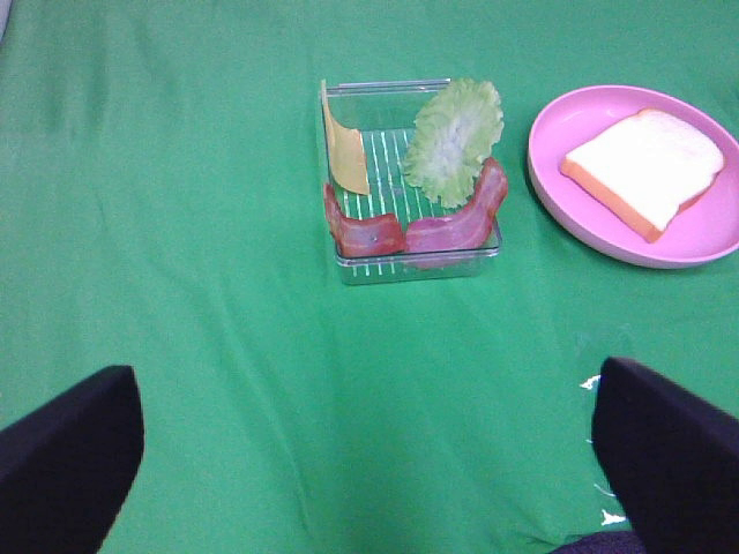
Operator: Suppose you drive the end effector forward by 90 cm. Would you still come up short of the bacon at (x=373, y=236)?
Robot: No
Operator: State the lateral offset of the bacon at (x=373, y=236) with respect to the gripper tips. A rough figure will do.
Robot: Right by 1 cm
